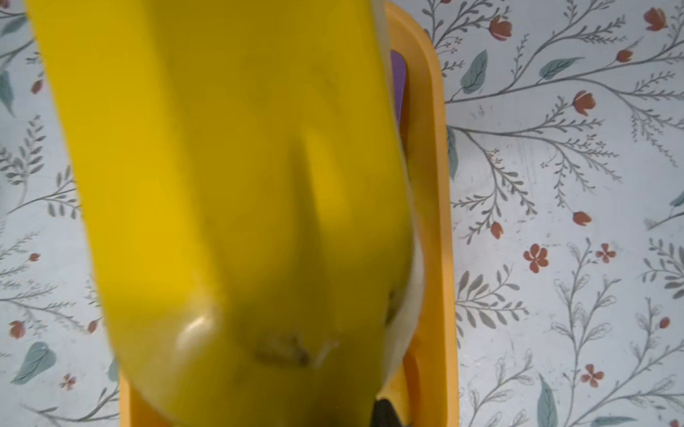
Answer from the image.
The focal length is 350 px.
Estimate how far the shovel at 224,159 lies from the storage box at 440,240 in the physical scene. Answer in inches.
5.2
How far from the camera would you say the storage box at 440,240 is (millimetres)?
171
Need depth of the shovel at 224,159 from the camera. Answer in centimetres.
6.2
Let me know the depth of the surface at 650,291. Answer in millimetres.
231
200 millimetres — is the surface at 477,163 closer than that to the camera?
no
